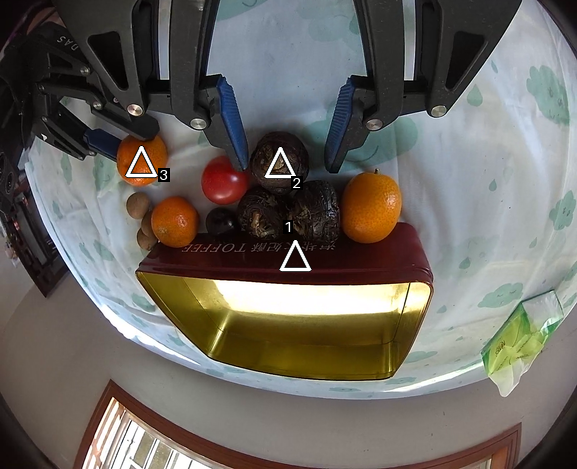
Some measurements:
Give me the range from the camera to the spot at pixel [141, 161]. 12.1 cm.
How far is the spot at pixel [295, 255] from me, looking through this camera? 13.5 cm.
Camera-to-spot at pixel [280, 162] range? Somewhere near 11.3 cm.
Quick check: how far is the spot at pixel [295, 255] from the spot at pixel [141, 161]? I get 12.0 cm.
